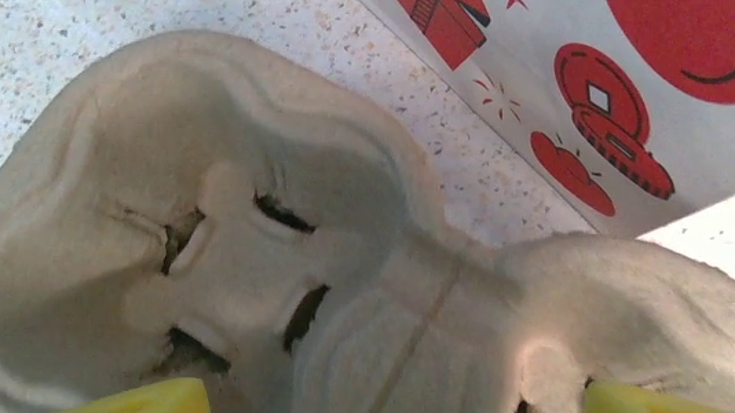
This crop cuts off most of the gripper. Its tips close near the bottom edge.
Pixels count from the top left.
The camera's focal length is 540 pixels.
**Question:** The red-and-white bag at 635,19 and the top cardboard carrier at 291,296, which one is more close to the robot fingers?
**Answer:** top cardboard carrier

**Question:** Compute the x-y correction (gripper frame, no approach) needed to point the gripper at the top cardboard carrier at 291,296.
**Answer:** left by 3.0 cm, down by 2.1 cm

